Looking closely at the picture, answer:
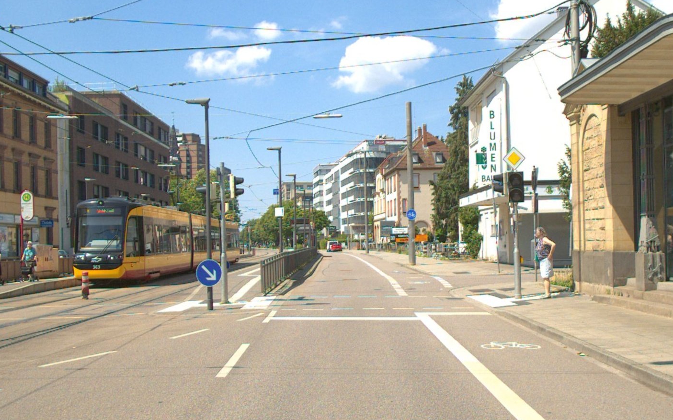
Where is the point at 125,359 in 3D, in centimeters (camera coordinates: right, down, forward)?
(-294, 199, 1079)

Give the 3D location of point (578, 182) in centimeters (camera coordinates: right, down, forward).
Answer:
(609, -67, 1931)

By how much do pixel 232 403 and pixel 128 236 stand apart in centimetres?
2561

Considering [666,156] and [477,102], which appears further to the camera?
[477,102]

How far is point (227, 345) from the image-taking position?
39.2 ft

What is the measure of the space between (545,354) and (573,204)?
968 cm

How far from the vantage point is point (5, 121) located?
5522 cm

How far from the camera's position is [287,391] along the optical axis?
831 centimetres

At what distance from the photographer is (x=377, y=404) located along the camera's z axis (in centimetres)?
747

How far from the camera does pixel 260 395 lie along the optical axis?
7.92m

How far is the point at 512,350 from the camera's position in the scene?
36.9 ft

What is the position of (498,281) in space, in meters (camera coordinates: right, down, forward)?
(5.67, 2.38, 26.80)

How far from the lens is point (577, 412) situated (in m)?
7.12

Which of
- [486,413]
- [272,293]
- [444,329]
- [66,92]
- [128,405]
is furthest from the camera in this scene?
[66,92]

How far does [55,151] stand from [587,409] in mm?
63145

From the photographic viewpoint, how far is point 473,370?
9.50 m

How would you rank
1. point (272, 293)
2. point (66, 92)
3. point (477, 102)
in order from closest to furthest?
point (272, 293)
point (477, 102)
point (66, 92)

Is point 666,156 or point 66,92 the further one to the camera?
point 66,92

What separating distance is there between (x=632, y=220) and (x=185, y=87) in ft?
40.4

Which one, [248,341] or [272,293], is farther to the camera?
[272,293]

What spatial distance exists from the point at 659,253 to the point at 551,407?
907 centimetres

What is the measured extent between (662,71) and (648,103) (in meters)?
2.01

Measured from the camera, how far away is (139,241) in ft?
104
